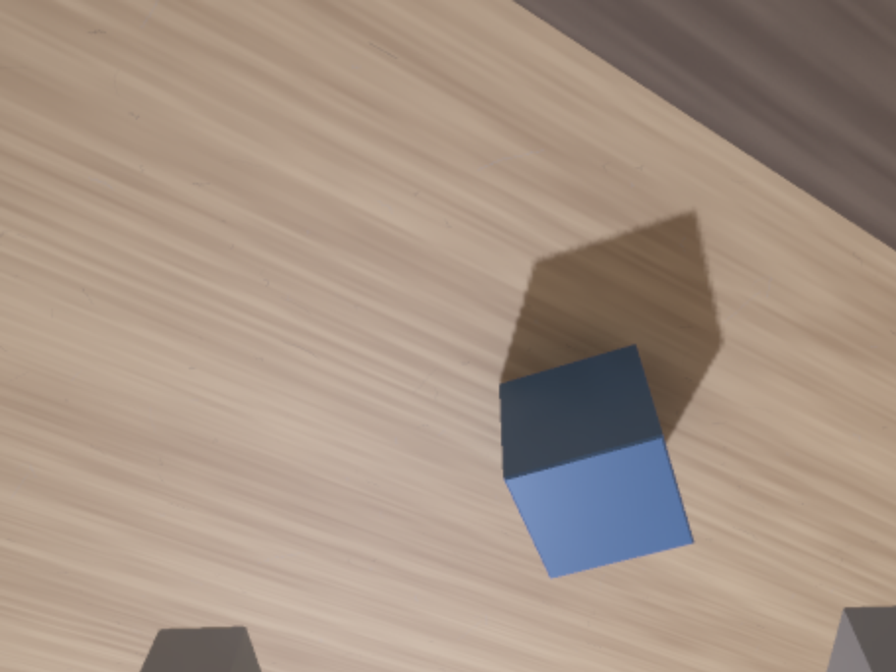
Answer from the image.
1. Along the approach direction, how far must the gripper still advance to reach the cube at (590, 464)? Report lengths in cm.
7.5 centimetres
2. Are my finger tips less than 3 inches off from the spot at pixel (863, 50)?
No
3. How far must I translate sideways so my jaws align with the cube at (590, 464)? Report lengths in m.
0.015 metres right
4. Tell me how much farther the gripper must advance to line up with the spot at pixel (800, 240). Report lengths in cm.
11.7 centimetres
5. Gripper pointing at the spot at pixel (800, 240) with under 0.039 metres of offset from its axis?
No
